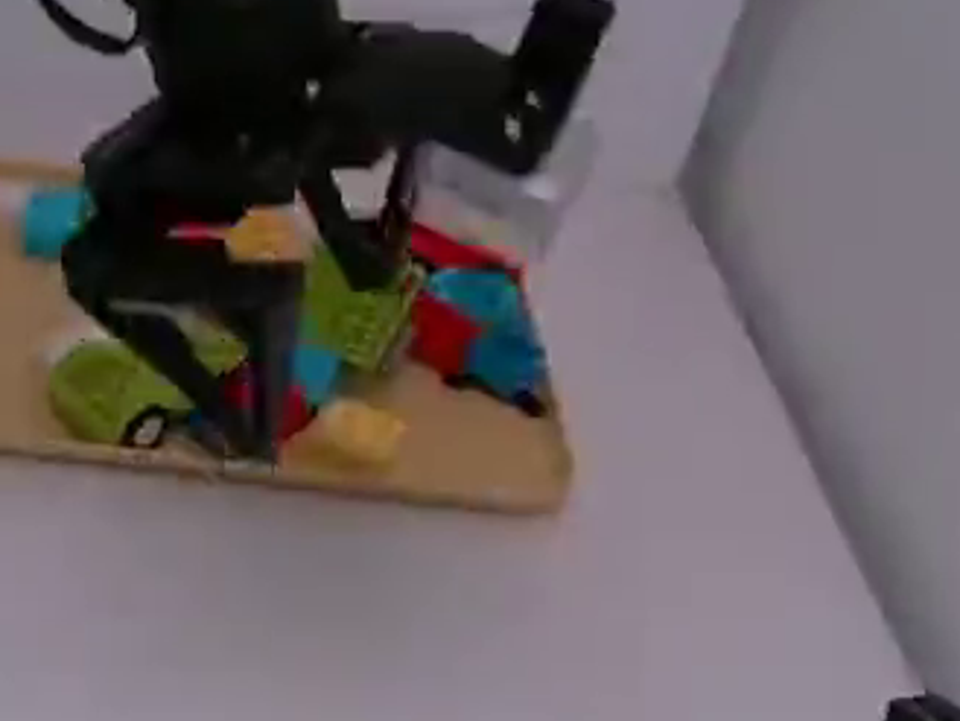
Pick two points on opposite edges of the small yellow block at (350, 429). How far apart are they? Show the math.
True size ≈ 4.4 cm
Edge pixels: (316, 417), (398, 447)
Size in pixels = √((398 − 316)² + (447 − 417)²) = 87 px
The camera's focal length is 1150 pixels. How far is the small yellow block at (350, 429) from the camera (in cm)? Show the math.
Depth = focal length × true size ÷ size in pixels = 1150 × 4.4 ÷ 87 = 58.2 cm
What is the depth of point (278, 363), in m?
0.33
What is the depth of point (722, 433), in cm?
66.2
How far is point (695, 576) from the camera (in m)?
0.57
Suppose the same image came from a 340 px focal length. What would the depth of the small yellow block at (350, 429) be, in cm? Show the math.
Depth = focal length × true size ÷ size in pixels = 340 × 4.4 ÷ 87 = 17.2 cm
